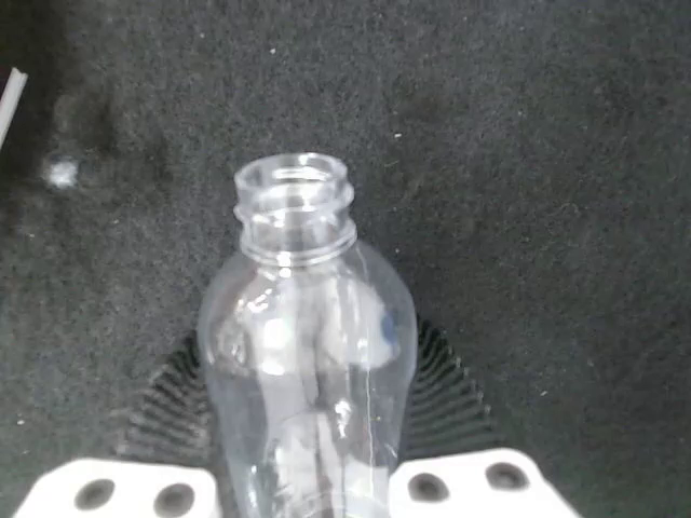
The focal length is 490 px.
The open-necked bottle @ (308, 357) sits 94 mm from the camera.
Seen from the camera, the surface at (273, 127) lies at a depth of 128 mm.
The z-distance from the camera to the surface at (551, 244) is 135 mm.
The distance from the camera to the surface at (203, 281) is 136 mm.
As the crow flies, the surface at (203, 281) to the open-necked bottle @ (308, 357) is 54 mm.
Measured in 3D, the distance from the surface at (149, 130) to the surface at (273, 127) is 32 mm.
